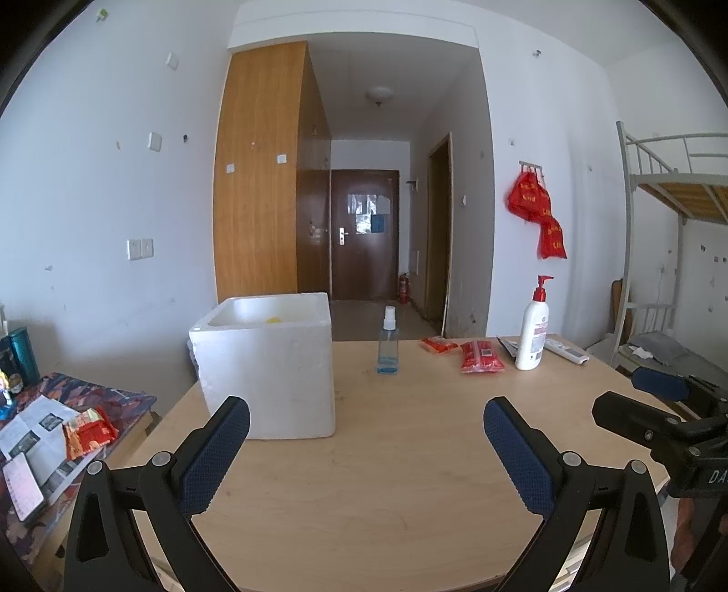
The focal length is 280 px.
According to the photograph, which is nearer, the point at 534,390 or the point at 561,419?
the point at 561,419

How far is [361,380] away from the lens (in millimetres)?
508

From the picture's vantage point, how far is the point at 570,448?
0.28m

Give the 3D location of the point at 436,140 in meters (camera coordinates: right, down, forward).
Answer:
(0.762, -1.918, 2.533)

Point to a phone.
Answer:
[23,487]

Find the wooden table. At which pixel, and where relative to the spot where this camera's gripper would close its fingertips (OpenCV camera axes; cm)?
[387, 478], offset (2.5, 14.8, 14.9)

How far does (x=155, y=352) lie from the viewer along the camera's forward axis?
105.4 centimetres

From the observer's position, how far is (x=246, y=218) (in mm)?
1615

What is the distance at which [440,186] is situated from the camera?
9.222ft

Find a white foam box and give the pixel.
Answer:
(269, 364)

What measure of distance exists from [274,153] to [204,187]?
1.628 feet

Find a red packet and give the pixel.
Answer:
(89, 431)

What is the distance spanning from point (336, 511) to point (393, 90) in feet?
10.28

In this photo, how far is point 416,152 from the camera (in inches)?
131.80

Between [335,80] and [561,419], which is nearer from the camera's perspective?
[561,419]

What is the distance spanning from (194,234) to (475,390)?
1.64m

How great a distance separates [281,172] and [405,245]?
2837mm

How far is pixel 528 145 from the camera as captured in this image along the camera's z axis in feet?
4.69

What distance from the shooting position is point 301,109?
1493mm

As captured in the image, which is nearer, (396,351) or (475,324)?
(396,351)

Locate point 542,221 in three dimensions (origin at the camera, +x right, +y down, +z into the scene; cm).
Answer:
(117.0, -63.4, 151.5)
